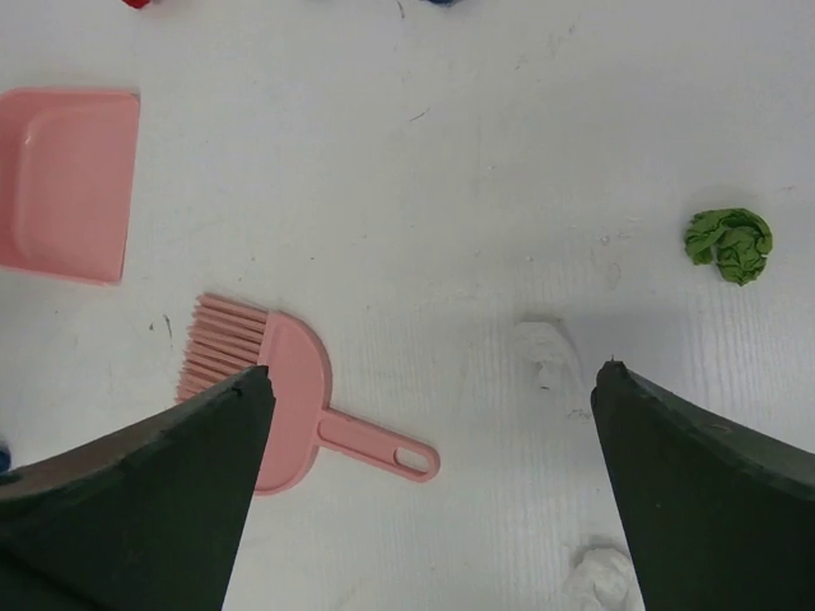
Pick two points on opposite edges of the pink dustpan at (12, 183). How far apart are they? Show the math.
True size ~ 13.6 cm
Edges: (4, 267), (23, 89)
Apparent size = sqrt((23 - 4)**2 + (267 - 89)**2) = 179 px
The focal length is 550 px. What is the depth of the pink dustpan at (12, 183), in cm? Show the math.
Distance = focal length * true size / apparent size = 550 * 13.6 / 179 = 41.8 cm
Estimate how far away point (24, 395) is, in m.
0.444
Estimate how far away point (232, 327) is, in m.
0.367
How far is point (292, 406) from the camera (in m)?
0.353
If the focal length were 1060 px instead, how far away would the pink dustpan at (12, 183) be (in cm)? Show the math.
Distance = focal length * true size / apparent size = 1060 * 13.6 / 179 = 80.5 cm
